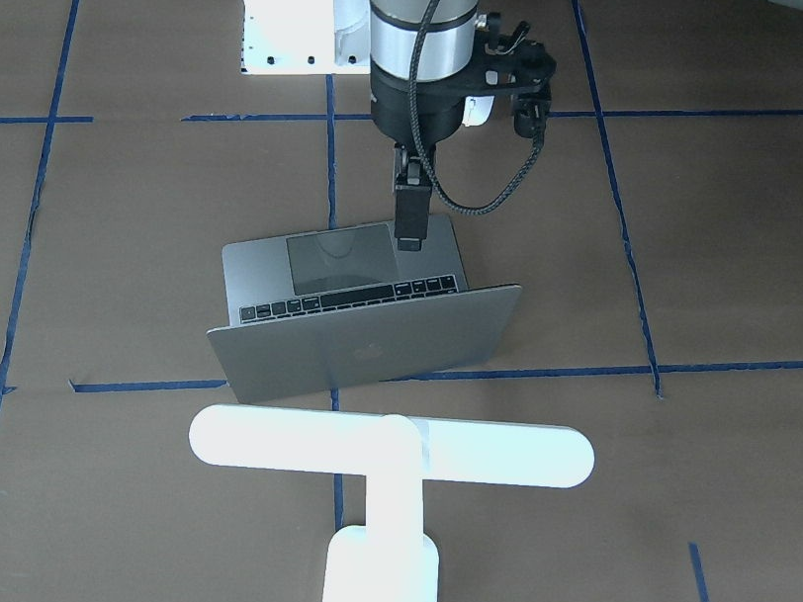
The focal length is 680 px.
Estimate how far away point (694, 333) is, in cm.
88.2
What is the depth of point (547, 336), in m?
0.87
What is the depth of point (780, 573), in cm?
76.5
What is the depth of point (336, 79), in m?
1.03
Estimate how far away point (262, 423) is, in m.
0.47
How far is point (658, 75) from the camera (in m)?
1.06
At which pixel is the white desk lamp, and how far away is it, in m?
(380, 575), 0.423 m
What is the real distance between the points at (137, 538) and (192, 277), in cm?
32.1
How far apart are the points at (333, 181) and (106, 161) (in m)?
0.32
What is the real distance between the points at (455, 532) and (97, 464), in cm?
41.6
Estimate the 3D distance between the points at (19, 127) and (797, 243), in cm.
110.3
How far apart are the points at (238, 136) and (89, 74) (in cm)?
25.4
